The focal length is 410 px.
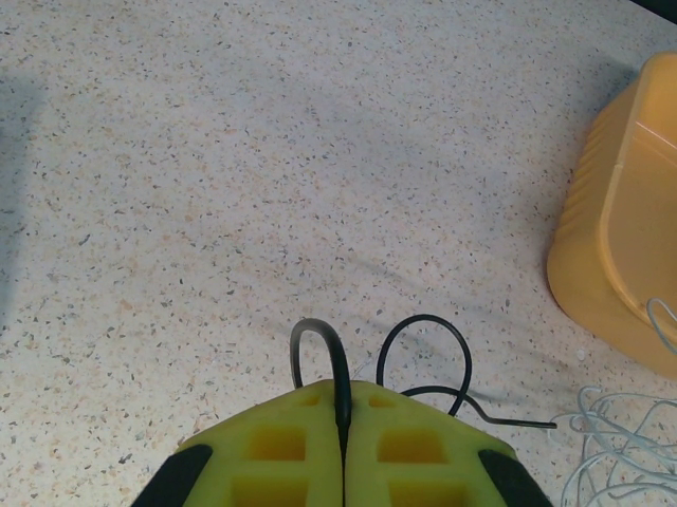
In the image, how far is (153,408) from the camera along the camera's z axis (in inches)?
8.31

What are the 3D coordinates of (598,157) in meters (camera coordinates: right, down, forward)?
(0.190, -0.070, 0.299)

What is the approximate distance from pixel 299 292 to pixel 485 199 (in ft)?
0.52

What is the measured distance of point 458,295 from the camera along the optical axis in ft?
0.91

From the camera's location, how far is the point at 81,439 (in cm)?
19.9

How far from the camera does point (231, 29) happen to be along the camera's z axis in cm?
30.4

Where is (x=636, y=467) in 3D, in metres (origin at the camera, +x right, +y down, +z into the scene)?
(0.195, 0.140, 0.267)

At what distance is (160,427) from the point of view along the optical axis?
0.21 meters

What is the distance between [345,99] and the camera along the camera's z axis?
30.8cm

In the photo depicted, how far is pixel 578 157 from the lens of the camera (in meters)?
0.35

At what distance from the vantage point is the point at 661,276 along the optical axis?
324 millimetres

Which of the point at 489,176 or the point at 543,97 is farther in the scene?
the point at 543,97

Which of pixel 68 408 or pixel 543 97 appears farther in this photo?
pixel 543 97

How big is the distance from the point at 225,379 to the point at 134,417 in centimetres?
4.8

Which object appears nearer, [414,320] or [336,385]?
[336,385]

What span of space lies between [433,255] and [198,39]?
227mm

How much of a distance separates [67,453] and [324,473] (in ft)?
0.65
